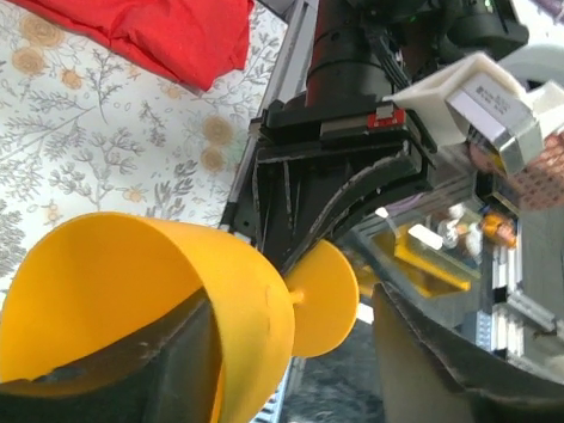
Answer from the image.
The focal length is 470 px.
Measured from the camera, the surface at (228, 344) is 131mm away.
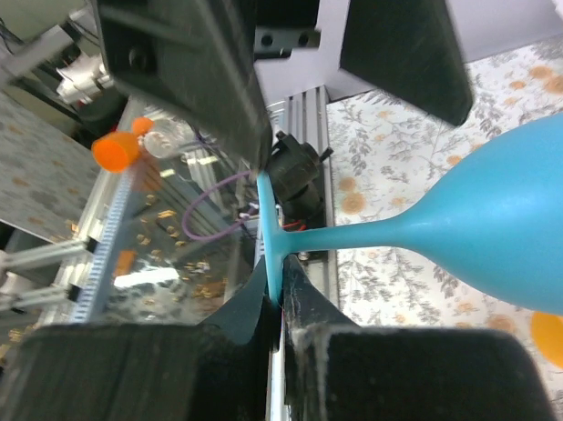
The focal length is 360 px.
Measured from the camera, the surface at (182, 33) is 99mm away.
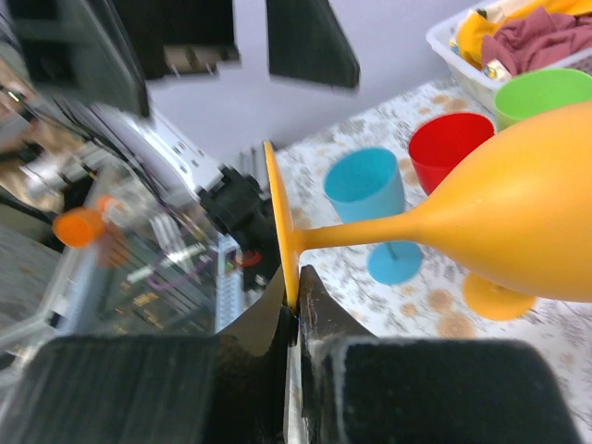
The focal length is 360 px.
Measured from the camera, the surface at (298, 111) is 794mm away.
